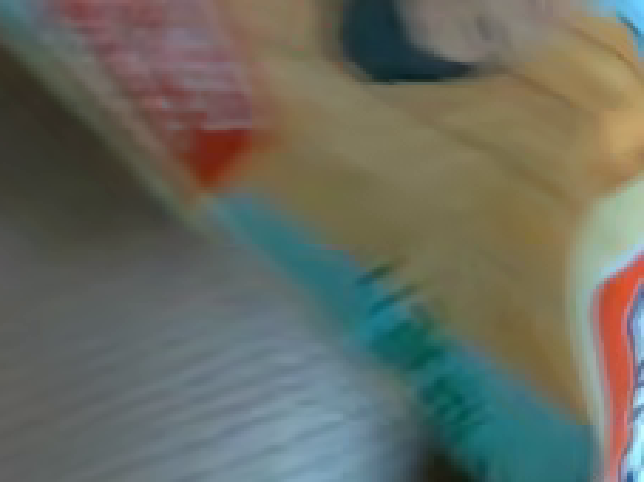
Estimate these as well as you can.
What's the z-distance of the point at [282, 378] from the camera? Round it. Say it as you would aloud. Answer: seventeen centimetres
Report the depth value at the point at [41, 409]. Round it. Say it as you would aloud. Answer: seventeen centimetres
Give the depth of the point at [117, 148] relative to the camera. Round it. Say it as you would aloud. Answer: sixteen centimetres
